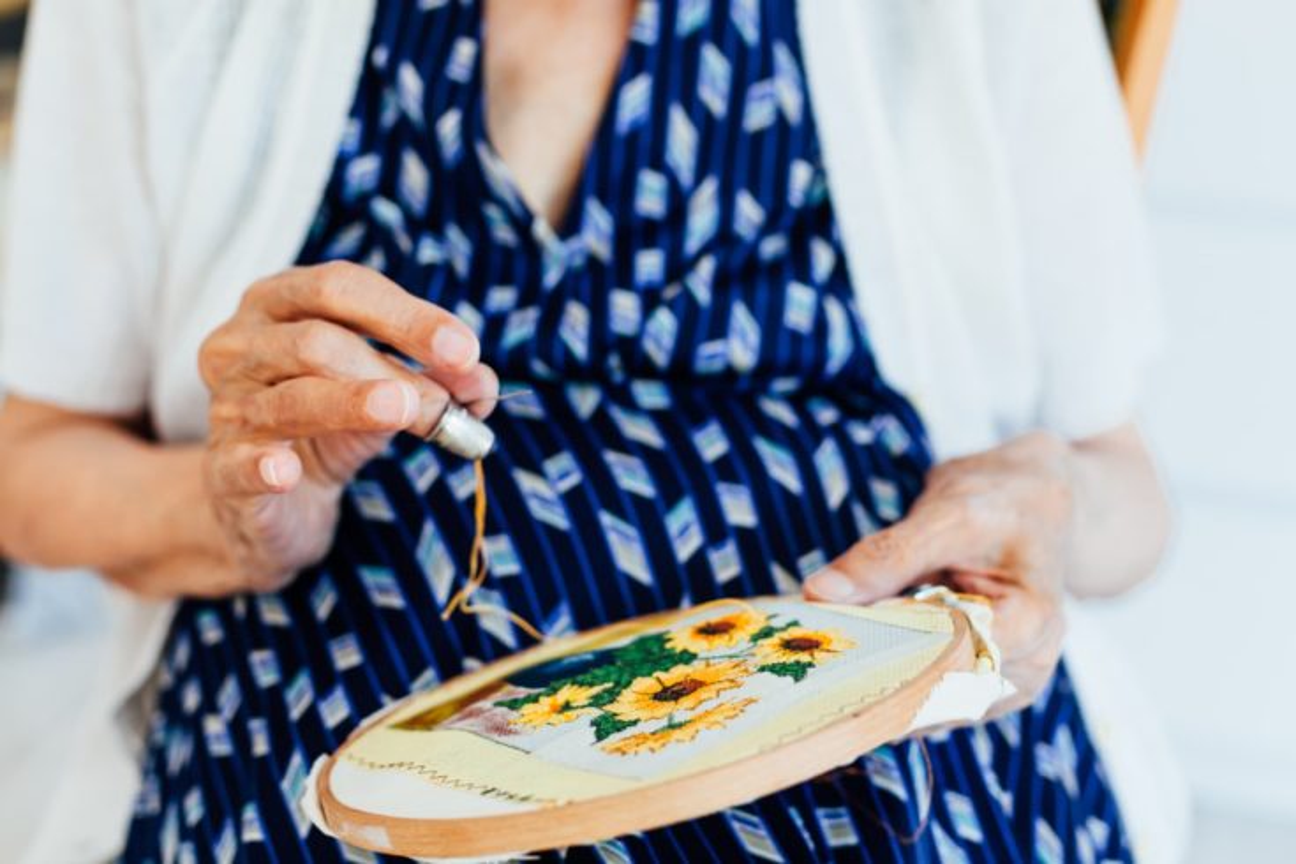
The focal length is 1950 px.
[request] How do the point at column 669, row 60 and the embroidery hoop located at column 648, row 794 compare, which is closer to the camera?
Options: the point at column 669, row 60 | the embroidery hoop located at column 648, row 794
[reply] the embroidery hoop located at column 648, row 794
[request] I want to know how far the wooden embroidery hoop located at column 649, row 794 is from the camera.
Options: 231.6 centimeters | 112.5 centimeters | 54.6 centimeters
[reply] 54.6 centimeters
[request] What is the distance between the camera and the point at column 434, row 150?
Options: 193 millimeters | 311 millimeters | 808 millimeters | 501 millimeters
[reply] 808 millimeters
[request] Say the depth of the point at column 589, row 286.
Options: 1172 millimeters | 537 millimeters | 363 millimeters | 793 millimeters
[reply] 793 millimeters
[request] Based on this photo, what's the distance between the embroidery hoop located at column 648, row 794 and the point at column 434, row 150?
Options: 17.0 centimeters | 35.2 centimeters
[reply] 35.2 centimeters
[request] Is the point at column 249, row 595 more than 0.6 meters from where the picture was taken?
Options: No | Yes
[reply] Yes
